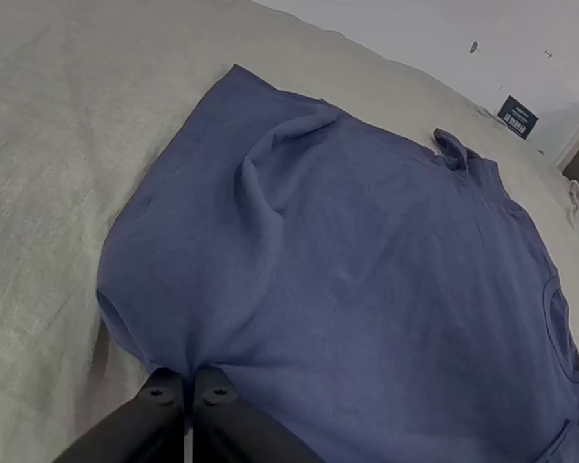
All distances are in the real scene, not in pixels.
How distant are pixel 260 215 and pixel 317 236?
5.7 centimetres

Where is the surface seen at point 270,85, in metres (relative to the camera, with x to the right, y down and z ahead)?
(-0.019, -0.189, 0.451)

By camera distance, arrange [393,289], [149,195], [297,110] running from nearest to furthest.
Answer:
1. [149,195]
2. [393,289]
3. [297,110]

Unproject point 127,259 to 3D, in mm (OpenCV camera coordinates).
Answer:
(-96, 18, 202)

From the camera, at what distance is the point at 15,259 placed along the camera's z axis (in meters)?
0.173

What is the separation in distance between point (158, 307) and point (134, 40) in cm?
38.6

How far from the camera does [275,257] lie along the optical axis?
0.255 meters

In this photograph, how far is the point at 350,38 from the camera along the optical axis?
3.388 feet

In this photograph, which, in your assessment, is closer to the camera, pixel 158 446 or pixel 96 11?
pixel 158 446

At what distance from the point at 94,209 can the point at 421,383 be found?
0.265 meters

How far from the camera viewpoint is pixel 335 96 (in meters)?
0.550

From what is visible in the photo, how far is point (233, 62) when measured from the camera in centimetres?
47.6

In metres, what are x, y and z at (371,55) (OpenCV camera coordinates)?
(0.244, -0.464, 0.917)

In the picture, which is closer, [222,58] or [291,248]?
[291,248]

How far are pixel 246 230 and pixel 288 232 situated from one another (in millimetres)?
39

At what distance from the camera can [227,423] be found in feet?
0.254

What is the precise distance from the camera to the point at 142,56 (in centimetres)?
38.1

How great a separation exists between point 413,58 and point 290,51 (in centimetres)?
62.7

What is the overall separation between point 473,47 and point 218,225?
3.860 feet

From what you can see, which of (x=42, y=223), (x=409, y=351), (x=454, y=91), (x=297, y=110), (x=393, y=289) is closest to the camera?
(x=42, y=223)

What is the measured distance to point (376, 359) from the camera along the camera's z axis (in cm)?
24.6

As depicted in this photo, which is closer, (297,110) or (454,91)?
(297,110)

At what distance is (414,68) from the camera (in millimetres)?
1065
